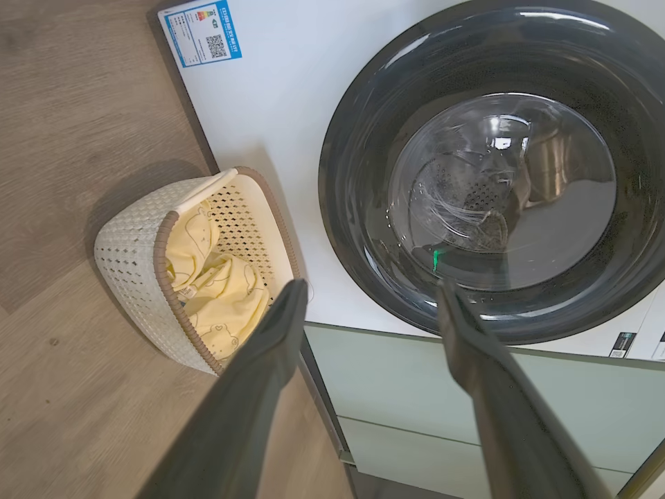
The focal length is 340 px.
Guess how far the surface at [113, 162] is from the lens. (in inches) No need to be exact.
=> 19 in
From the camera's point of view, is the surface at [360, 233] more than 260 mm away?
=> yep
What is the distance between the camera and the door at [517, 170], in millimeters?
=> 428 mm
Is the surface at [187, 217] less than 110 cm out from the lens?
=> yep
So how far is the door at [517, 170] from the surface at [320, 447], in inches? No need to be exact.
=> 42 in
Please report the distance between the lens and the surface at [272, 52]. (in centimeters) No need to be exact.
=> 45 cm
